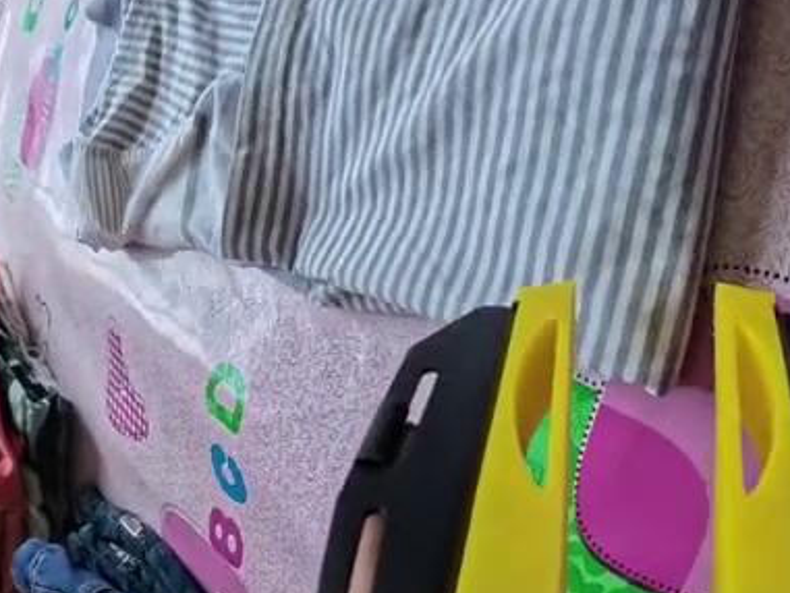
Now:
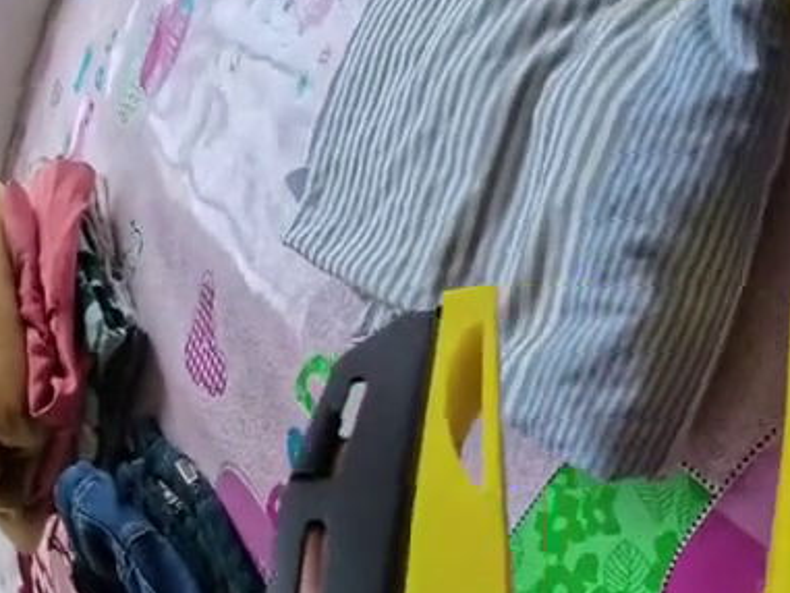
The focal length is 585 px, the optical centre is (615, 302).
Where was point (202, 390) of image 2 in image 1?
[128, 439]
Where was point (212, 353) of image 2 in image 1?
[130, 399]
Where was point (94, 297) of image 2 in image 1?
[13, 376]
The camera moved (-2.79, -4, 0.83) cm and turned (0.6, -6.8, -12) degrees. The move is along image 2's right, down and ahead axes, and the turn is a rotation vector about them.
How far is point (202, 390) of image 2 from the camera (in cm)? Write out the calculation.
In image 1: (128, 439)
Lens distortion: too large to triangulate
Depth ≈ 44.5 cm
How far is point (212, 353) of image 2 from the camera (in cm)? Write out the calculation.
In image 1: (130, 399)
Lens distortion: too large to triangulate
Depth ≈ 43.7 cm
